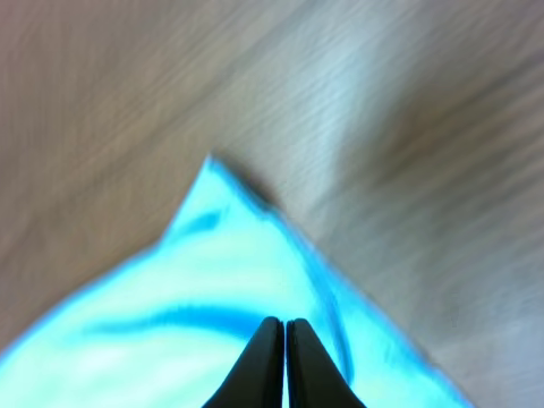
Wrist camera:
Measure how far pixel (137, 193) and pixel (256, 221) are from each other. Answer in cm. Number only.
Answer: 8.2
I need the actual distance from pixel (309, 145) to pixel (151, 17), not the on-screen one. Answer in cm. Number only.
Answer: 11.3
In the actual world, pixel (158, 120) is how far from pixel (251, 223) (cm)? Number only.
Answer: 8.3
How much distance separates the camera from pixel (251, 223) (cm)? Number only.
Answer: 22.3
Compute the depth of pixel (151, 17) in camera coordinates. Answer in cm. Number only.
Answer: 20.4
